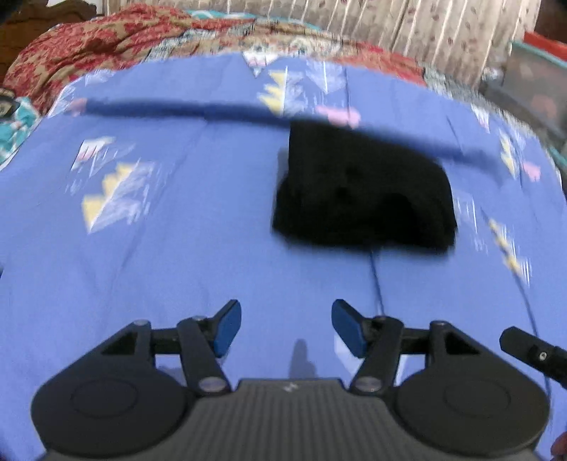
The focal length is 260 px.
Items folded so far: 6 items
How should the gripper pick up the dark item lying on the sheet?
Pinch it gently and lift slowly
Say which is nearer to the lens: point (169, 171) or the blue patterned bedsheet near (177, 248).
the blue patterned bedsheet near (177, 248)
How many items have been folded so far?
6 items
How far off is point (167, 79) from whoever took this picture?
about 420 mm
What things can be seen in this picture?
A blue patterned sheet, a dark item lying on it, reddish patterned fabric at the back, a pale curtain and black gripper parts are in view.
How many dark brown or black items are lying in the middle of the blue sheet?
There is one dark item in the middle of the blue sheet.
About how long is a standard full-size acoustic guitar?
About 1 metre
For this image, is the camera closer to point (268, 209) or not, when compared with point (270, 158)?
yes
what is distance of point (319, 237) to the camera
about 258 mm
